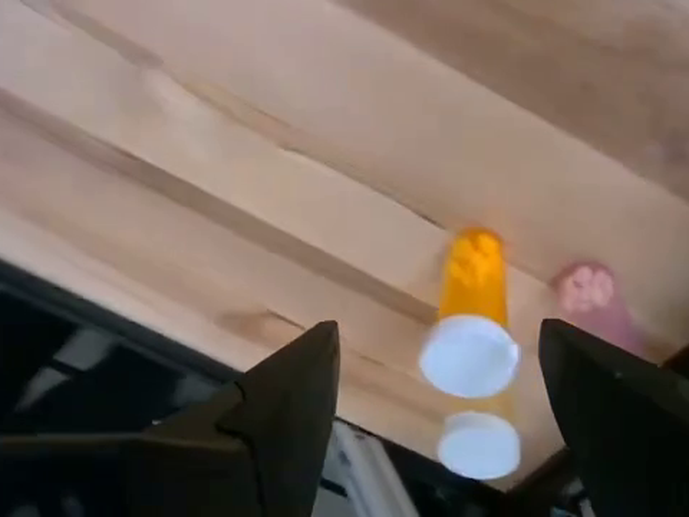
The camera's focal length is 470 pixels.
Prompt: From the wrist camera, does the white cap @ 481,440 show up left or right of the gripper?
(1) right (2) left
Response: 1

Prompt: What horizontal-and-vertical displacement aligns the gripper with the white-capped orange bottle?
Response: Right by 0.9 cm, then down by 1.6 cm

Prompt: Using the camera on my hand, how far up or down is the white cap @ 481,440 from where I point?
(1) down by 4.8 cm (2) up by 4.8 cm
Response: 1

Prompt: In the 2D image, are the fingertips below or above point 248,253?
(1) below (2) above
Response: 1

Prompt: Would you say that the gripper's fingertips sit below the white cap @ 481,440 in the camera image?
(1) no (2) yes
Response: 1

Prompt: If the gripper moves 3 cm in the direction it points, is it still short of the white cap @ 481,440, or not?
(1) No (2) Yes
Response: 1

